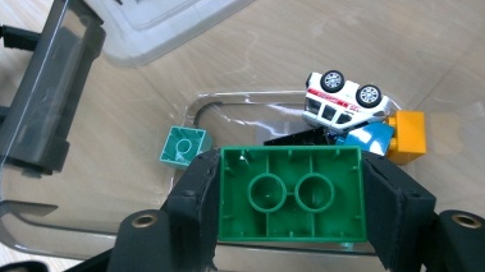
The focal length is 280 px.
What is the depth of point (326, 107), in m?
0.206
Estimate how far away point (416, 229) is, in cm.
7.0
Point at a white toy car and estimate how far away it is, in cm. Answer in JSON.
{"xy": [344, 100], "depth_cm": 20.1}
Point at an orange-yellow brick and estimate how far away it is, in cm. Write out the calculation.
Location: (407, 136)
Opposite edges: (406, 111), (406, 164)
Size in pixels = 164 - 111 = 53 px
Physical size ≈ 4.0 cm
Depth = focal length * physical size / size in pixels = 280 * 4.0 / 53 = 21.1 cm
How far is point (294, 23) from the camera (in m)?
0.285
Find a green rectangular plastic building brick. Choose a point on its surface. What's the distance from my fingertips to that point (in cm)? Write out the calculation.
Where the fingertips would meet: at (286, 168), depth ≈ 11.2 cm
Green rectangular plastic building brick: at (291, 193), depth ≈ 8.9 cm
Forward = object depth - fingertip depth = 8.9 - 11.2 = -2.3 cm
Right of the fingertips ≈ 0.0 cm
Down from the fingertips ≈ 0.7 cm
Total distance = sqrt(forward^2 + right^2 + down^2) = sqrt((-2.3)^2 + 0.0^2 + 0.7^2) = 2.4 cm
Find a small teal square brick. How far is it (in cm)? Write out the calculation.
Location: (183, 146)
Opposite edges: (179, 168), (193, 128)
Size in pixels = sqrt((193 - 179)^2 + (168 - 128)^2) = 42 px
Physical size ≈ 3.4 cm
Depth = focal length * physical size / size in pixels = 280 * 3.4 / 42 = 22.7 cm
